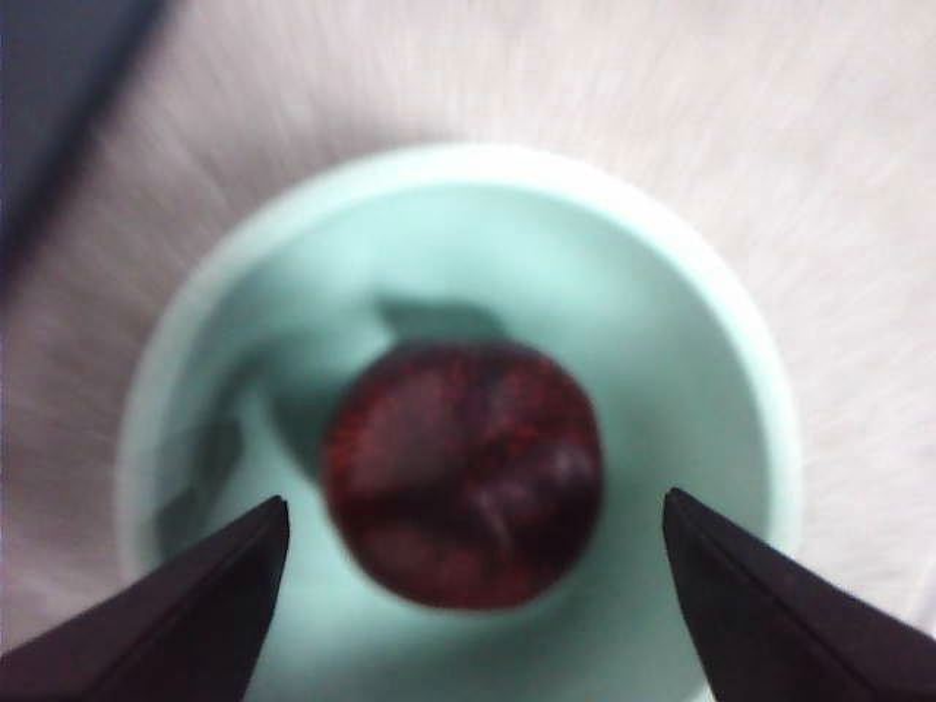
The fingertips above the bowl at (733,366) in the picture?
no
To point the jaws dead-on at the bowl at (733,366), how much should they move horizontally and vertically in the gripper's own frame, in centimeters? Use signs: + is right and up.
4.9, 2.2
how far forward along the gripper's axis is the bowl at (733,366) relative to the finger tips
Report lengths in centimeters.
1.7
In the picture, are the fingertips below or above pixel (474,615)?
above
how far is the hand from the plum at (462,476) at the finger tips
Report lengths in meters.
0.011
